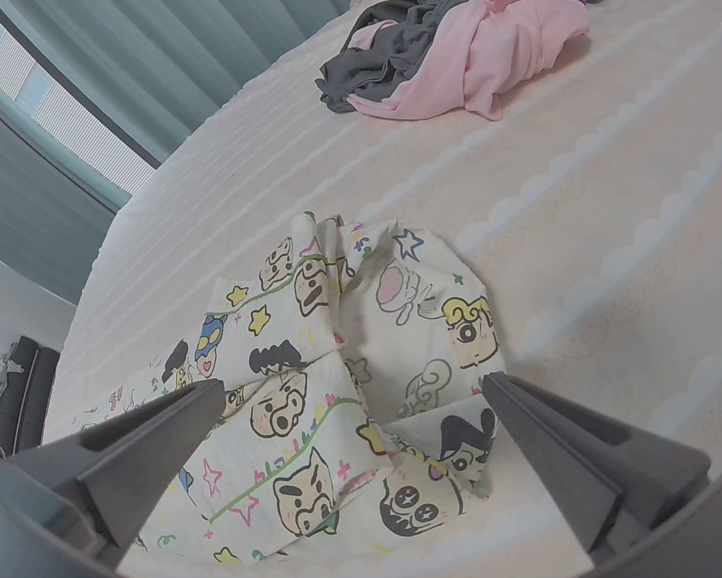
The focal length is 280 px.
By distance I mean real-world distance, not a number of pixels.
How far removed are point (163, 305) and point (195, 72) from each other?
1.352 meters

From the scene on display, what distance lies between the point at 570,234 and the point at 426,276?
9.5cm

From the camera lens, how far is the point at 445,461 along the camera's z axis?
0.124 meters

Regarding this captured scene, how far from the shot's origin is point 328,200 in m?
0.273

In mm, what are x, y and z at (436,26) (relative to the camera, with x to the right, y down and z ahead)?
(82, -257, 207)

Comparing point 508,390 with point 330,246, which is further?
point 330,246

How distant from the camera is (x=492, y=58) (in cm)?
17.9

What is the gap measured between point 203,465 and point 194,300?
205 mm

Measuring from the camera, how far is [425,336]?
17.2cm

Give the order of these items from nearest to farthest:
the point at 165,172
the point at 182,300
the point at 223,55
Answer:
the point at 182,300 < the point at 165,172 < the point at 223,55

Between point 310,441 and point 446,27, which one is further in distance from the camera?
point 446,27

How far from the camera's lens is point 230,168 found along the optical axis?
1.543ft

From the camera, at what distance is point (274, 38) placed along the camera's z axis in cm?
100.9

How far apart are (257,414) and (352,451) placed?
7.5 centimetres

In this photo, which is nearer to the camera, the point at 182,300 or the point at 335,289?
the point at 335,289

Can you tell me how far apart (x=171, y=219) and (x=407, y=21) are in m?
0.571

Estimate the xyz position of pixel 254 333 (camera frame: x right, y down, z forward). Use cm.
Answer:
(-7.8, 3.4, 20.3)

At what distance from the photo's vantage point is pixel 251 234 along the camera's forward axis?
317 millimetres

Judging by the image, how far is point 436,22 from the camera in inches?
8.19

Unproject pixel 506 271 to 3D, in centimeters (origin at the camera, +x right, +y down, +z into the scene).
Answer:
(8.8, -0.9, 16.2)

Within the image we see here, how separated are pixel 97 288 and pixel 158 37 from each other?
3.863 ft

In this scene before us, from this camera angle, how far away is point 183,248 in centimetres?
41.3

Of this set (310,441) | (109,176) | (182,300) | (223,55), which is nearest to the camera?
(310,441)
